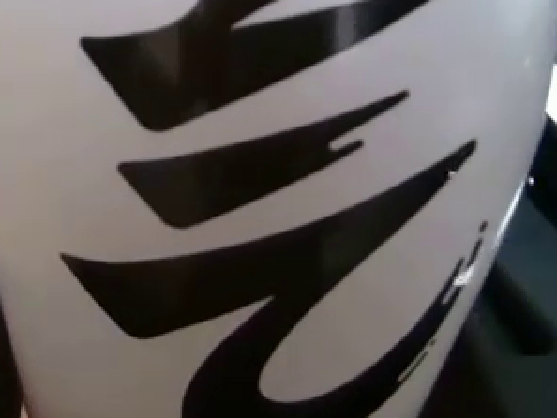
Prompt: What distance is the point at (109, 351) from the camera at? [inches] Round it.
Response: 3 in

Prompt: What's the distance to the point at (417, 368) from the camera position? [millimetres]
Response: 80 mm

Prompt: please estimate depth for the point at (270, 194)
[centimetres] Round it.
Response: 6 cm

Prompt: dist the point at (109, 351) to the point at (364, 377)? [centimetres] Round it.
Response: 3 cm

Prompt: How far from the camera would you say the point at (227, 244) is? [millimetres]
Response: 63 mm

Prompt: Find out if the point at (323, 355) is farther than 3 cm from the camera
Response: yes

